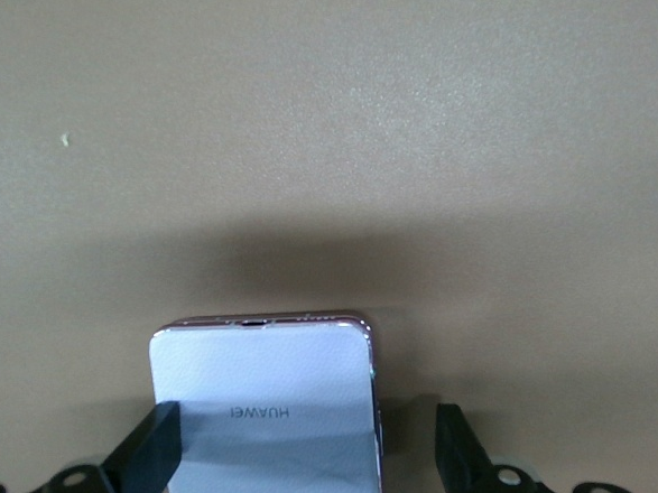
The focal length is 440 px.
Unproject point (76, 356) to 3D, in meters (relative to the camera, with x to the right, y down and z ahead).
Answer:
(-0.092, 0.040, 0.159)

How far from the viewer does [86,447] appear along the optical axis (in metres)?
0.16

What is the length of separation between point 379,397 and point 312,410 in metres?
0.03

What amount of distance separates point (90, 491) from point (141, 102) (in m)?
0.11

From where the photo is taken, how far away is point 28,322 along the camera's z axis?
0.16 m

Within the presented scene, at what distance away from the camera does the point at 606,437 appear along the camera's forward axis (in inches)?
5.82

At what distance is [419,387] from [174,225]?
0.10 metres

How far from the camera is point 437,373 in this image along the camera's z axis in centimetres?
15.1

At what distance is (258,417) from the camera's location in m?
0.14

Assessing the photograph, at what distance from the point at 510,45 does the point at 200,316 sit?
136 millimetres

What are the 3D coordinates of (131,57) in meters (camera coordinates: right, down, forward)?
(-0.065, -0.062, 0.143)

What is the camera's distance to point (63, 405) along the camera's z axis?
0.16 metres

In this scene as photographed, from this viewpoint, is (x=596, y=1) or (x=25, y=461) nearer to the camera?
(x=596, y=1)

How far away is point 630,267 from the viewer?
0.14 m

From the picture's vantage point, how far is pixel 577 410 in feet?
0.48

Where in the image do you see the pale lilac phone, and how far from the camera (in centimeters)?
(263, 407), 14.1 centimeters

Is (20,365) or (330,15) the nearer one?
(330,15)
